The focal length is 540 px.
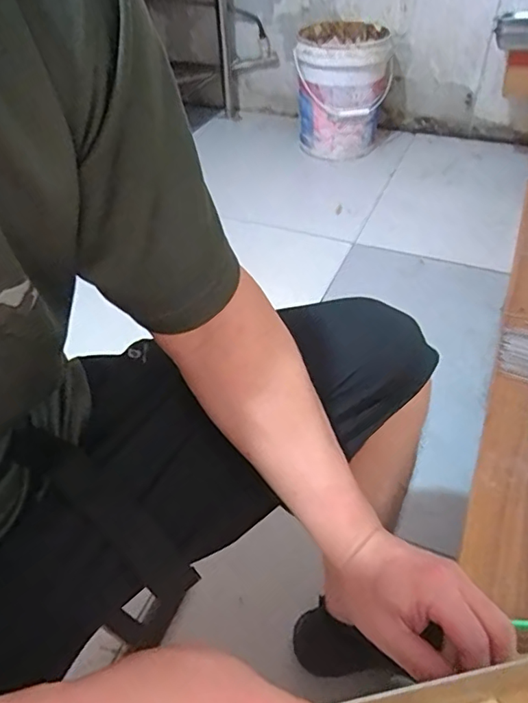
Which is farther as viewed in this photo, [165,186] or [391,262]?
[391,262]

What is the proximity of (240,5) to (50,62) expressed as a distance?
6.358 feet

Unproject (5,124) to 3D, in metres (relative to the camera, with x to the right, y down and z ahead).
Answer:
(-0.109, -0.096, 0.226)

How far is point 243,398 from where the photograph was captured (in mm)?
394

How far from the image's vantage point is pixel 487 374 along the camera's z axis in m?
1.12

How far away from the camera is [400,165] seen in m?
1.69

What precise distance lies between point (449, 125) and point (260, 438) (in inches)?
71.09

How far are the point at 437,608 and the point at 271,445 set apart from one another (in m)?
0.15

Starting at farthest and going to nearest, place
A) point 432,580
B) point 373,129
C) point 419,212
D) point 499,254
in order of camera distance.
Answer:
point 373,129 → point 419,212 → point 499,254 → point 432,580

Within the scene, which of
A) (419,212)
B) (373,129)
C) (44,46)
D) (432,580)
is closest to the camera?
(44,46)

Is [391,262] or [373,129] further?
[373,129]

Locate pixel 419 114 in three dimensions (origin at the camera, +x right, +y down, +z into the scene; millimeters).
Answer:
(547, -835, 1888)

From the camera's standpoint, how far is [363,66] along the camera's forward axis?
63.73 inches

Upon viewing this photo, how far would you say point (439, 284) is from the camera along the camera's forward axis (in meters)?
1.36

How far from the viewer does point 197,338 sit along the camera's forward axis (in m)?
0.40

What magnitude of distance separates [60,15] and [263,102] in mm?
1929

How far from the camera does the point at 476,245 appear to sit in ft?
4.73

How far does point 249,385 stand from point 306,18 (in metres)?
1.82

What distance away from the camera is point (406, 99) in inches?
75.31

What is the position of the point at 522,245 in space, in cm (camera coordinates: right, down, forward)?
(42.1, -17.3, 87.3)

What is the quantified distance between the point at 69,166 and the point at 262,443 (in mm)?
228

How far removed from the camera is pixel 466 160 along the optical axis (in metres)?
1.66

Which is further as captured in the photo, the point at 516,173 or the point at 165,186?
the point at 516,173
